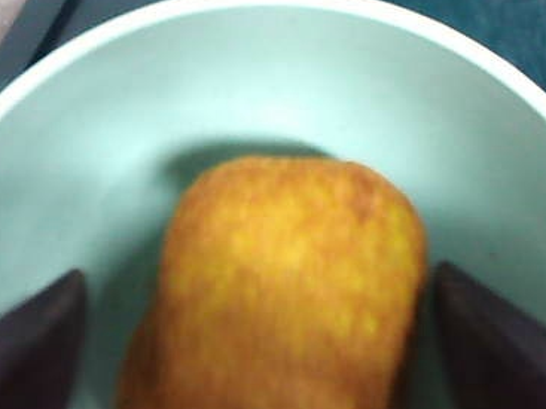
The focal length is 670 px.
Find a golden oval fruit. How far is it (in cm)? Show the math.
Location: (274, 323)
Edge pixels: (152, 301), (404, 353)
Apparent span = sqrt((404 - 152)^2 + (353 - 301)^2) = 257 px
Physical span: about 4.4 cm
Distance from the camera = focal length * physical span / apparent span = 670 * 4.4 / 257 = 11.5 cm
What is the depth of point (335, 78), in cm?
13.6
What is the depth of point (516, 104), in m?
0.114
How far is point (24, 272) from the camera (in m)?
0.134
